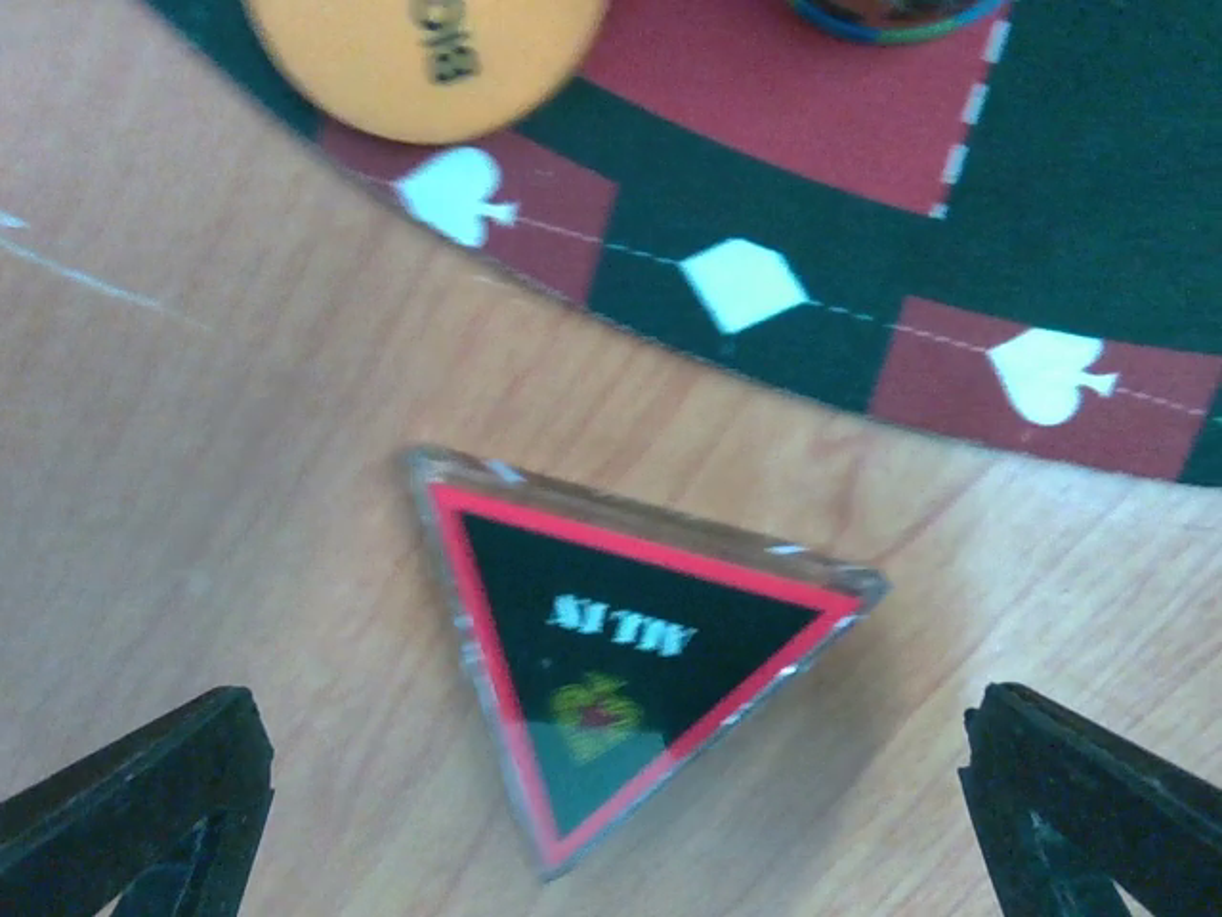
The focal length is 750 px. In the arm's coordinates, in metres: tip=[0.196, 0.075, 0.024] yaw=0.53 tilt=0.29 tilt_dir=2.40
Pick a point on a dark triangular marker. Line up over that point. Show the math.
Dark triangular marker: at (625, 625)
Going straight down, the gripper lands at: (622, 697)
Gap right in the picture ≈ 0.001 m
Gap up in the picture ≈ 0.011 m
Picture right, in the arm's axes = (cos(yaw), sin(yaw)) = (cos(0.53), sin(0.53)) = (0.863, 0.506)
Picture up, in the arm's axes = (-sin(yaw), cos(yaw)) = (-0.506, 0.863)
Move = gap right × picture right + gap up × picture up = 0.001 × (0.863, 0.506) + 0.011 × (-0.506, 0.863) = (-0.005, 0.010) m
Goal = tip + move = (0.196, 0.075) + (-0.005, 0.010) = (0.191, 0.085) m
Length of the move = √((-0.005)² + 0.010²) = 0.011 m
Lined up before moving (within 0.02 m)? 0.011 < 0.02, so yes
